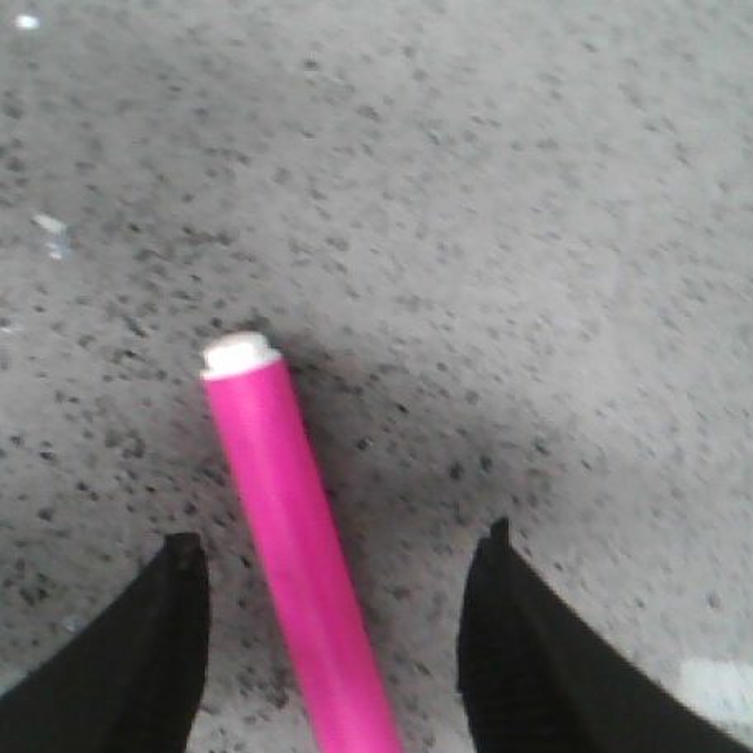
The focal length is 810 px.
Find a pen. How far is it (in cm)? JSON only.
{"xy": [293, 544], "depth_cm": 15.3}
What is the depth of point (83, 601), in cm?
15.4
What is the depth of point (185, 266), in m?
0.16
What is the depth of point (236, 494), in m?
0.16
